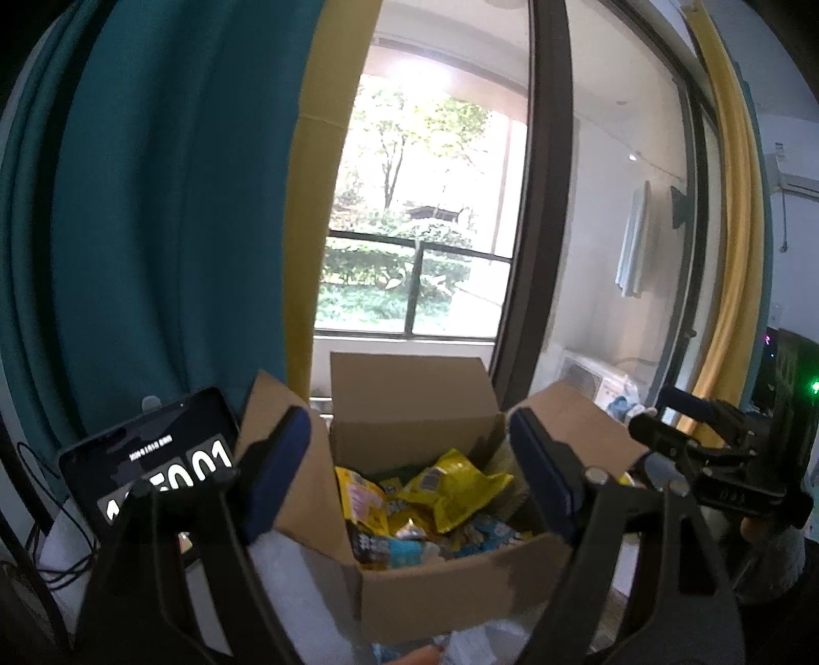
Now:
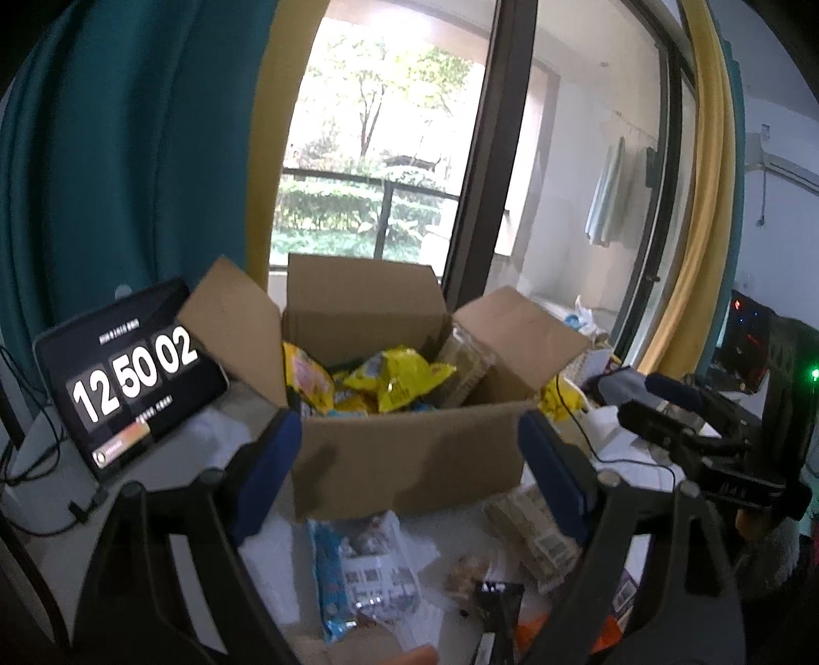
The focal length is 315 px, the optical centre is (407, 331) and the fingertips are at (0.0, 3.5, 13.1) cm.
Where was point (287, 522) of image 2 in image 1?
[350, 642]
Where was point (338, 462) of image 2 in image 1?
[406, 606]
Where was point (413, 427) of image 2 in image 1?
[480, 569]
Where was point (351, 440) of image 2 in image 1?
[422, 588]
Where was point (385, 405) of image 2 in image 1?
[443, 524]
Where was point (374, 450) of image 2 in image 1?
[443, 592]
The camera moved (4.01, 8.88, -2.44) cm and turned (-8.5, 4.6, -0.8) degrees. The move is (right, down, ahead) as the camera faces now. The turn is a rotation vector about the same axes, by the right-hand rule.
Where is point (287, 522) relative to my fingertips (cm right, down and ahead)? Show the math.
In image 1: (350, 642)
Lens distortion: too large to triangulate
Estimated depth ≈ 26.0 cm
Right of the camera ≈ -12.1 cm
Down from the camera ≈ 19.4 cm
From the fingertips = (right, down, depth) - fingertips = (-12.1, 19.4, 26.0) - (0.0, 3.5, 13.1) = (-12.1, 15.9, 12.9) cm
Between the fingers? no
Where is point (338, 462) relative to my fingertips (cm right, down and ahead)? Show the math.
In image 1: (406, 606)
Lens distortion: too large to triangulate
Estimated depth ≈ 24.3 cm
Right of the camera ≈ -5.8 cm
Down from the camera ≈ 11.0 cm
From the fingertips = (right, down, depth) - fingertips = (-5.8, 11.0, 24.3) - (0.0, 3.5, 13.1) = (-5.8, 7.5, 11.2) cm
Between the fingers? no
